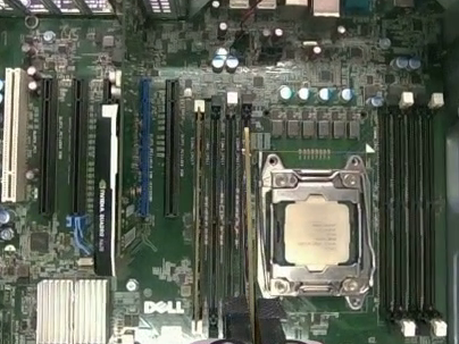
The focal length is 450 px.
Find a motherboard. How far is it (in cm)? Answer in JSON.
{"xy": [175, 173], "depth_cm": 29.8}
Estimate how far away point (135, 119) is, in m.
0.263
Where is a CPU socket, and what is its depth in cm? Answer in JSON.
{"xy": [314, 214], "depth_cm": 29.5}
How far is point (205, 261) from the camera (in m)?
0.297
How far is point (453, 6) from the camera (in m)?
0.260
